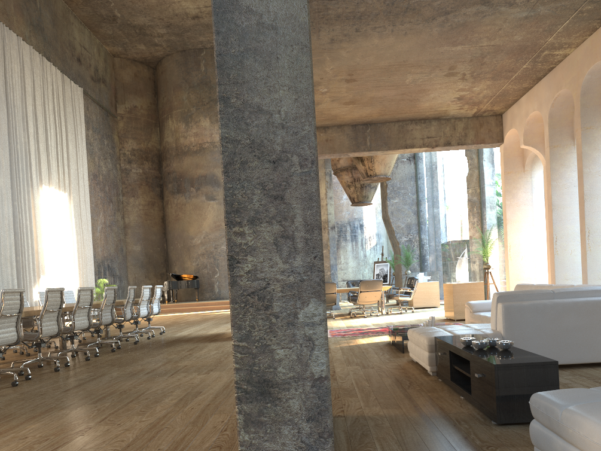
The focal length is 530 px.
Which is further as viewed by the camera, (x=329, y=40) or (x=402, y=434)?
(x=329, y=40)

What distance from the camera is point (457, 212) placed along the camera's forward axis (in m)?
32.5

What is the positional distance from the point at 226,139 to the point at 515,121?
8.38 m

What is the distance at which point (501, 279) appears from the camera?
2634 centimetres

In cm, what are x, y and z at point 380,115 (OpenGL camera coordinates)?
(144, 197, -989)

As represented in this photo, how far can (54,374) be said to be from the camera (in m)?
5.98

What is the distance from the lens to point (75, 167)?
1929 centimetres

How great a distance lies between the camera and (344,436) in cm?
292

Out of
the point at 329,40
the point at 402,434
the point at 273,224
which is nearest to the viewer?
the point at 273,224

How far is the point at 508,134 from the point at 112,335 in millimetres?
9028

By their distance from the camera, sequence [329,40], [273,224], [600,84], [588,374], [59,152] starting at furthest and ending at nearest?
1. [59,152]
2. [600,84]
3. [329,40]
4. [588,374]
5. [273,224]

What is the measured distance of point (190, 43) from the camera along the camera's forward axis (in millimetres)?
24111

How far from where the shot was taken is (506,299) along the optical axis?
4.78 m

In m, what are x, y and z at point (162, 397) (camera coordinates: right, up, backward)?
(-1.18, -1.46, -4.34)

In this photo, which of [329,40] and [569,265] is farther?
[569,265]

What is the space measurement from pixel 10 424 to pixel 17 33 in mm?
16217

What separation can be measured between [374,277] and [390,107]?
1082cm

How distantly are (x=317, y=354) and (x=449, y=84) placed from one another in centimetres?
712

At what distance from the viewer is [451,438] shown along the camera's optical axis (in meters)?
2.79

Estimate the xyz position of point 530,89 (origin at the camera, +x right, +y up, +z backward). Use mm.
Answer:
(3770, 2201, -8979)

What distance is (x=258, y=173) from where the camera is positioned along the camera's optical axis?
247 cm

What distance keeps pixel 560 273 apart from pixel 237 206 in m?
7.13

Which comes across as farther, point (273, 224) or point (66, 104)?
point (66, 104)
